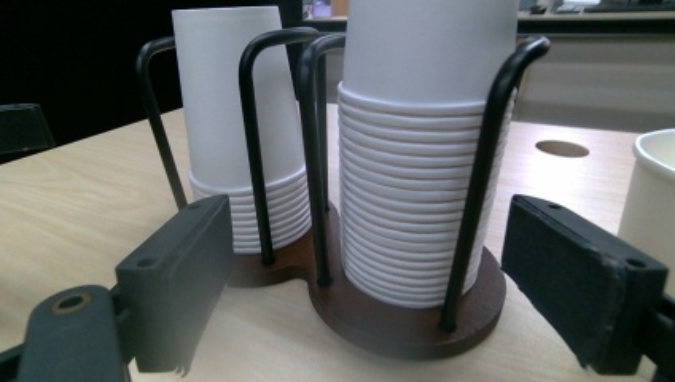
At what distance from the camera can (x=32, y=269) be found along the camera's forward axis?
217mm

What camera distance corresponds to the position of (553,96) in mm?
1417

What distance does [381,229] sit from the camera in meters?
0.151

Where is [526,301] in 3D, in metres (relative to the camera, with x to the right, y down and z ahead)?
(0.101, 0.059, 0.183)

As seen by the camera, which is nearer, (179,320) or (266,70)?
(179,320)

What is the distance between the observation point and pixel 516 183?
0.985 ft

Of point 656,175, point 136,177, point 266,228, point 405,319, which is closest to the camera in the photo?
point 656,175

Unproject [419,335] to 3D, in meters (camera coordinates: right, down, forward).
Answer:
(0.037, 0.064, 0.154)

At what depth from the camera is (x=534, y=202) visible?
3.42 inches

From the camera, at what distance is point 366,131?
136 millimetres

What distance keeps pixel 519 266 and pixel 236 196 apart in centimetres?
14.2

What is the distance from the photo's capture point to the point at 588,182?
11.78 inches

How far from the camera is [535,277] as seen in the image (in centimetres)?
8.3

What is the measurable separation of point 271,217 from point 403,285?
8.3cm

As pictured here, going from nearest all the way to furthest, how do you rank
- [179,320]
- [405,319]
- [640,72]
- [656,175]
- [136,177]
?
[179,320], [656,175], [405,319], [136,177], [640,72]

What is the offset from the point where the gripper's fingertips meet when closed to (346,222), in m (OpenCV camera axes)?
(-0.004, 0.009, 0.058)

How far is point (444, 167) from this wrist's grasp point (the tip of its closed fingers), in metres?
0.040

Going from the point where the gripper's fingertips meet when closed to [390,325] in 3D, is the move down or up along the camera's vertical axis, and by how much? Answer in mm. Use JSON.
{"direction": "down", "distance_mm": 55}

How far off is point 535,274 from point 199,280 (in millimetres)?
79

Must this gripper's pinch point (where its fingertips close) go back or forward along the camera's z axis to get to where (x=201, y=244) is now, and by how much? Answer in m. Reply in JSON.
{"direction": "back", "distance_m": 0.035}

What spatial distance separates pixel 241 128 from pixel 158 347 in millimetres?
127

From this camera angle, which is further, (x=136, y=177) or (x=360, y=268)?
(x=136, y=177)

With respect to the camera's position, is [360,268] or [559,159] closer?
[360,268]

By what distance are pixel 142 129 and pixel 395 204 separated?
0.423 meters

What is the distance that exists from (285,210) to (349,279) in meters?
0.054

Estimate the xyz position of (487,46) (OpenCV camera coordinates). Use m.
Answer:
(0.052, -0.049, 0.118)

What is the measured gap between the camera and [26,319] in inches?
7.25
